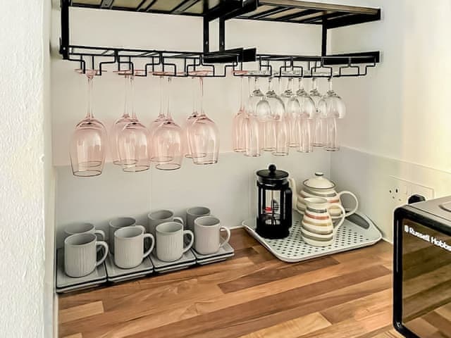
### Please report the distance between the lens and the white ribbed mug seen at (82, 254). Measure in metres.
It's 1.523 metres away.

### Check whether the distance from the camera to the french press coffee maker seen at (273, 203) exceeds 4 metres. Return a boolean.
false

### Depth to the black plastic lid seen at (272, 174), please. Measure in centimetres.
The depth is 174.5 centimetres.

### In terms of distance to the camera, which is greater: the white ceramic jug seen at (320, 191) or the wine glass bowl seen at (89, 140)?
The white ceramic jug is the more distant one.

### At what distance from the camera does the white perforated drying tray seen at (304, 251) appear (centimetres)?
167.1 centimetres from the camera.

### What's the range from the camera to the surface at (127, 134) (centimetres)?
Around 154.8 centimetres.

